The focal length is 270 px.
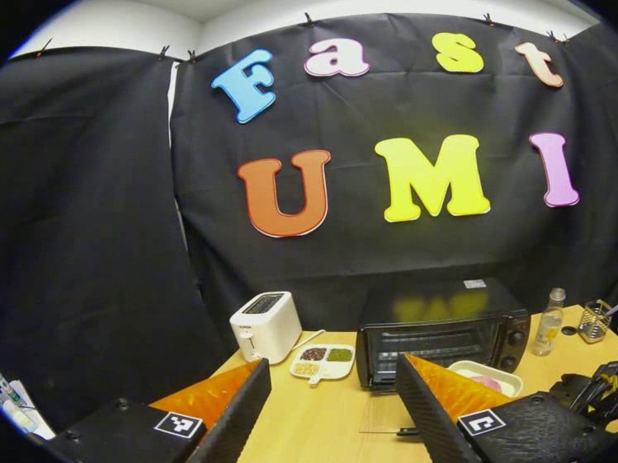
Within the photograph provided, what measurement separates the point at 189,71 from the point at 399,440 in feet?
4.456

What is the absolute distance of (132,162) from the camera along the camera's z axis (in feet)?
2.094

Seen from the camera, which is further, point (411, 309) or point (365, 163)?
point (365, 163)

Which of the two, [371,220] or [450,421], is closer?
[450,421]

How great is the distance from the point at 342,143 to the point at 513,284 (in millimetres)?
727

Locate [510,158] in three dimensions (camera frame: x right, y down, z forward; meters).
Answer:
(0.612, -0.275, 0.614)

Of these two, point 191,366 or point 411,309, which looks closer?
point 411,309

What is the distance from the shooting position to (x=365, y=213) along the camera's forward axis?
735 mm

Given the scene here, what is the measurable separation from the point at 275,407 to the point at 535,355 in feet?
1.877

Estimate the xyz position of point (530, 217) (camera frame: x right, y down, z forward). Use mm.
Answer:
(663, -62, 588)

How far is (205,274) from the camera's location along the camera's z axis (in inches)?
32.90

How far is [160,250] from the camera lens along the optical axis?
2.344 ft

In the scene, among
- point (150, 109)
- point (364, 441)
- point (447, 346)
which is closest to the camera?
point (364, 441)

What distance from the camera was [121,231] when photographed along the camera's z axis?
1.990ft

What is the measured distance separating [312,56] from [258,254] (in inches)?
31.74

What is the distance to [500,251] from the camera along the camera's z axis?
24.56 inches

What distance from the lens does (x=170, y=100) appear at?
0.780 meters

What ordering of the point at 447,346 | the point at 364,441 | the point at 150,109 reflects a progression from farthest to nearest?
1. the point at 150,109
2. the point at 447,346
3. the point at 364,441

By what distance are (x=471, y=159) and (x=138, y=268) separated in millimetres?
1040

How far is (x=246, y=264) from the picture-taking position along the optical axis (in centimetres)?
80.4

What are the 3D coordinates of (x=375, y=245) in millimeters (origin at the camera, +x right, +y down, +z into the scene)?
(185, 43, 723)

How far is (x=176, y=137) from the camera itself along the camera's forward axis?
79.2 cm

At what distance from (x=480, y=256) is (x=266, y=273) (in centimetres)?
64.9
